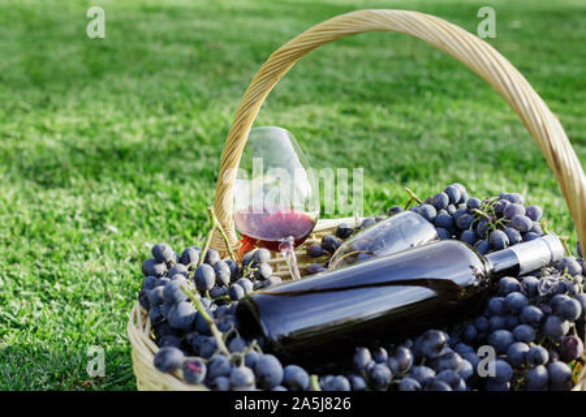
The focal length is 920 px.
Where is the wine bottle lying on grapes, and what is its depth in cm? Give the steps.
Position in the image: (382, 297)
Edge pixels: (244, 334), (561, 250)
Apparent size = √((561 − 244)² + (334 − 250)²) = 328 px
Physical size ≈ 27.7 cm
Distance from the camera = focal length × physical size / apparent size = 920 × 27.7 / 328 = 77.7 cm
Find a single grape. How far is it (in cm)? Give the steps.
Position in the image: (446, 362)
Edge pixels: (430, 365), (461, 359)
Apparent size = √((461 − 430)² + (365 − 359)²) = 32 px
Physical size ≈ 2.7 cm
Distance from the camera = focal length × physical size / apparent size = 920 × 2.7 / 32 = 77.6 cm
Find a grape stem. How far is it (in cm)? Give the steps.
Position in the image: (206, 318)
Edge pixels: (184, 286), (228, 355)
Apparent size = √((228 − 184)² + (355 − 286)²) = 82 px
Physical size ≈ 6.9 cm
Distance from the camera = focal length × physical size / apparent size = 920 × 6.9 / 82 = 77.4 cm
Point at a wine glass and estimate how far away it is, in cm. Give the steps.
Position in the image: (275, 194)
Edge pixels: (270, 127), (293, 279)
Apparent size = √((293 − 270)² + (279 − 127)²) = 154 px
Physical size ≈ 15.9 cm
Distance from the camera = focal length × physical size / apparent size = 920 × 15.9 / 154 = 95.0 cm
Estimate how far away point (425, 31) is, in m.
0.764
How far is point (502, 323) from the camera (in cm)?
80.8
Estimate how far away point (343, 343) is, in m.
0.765
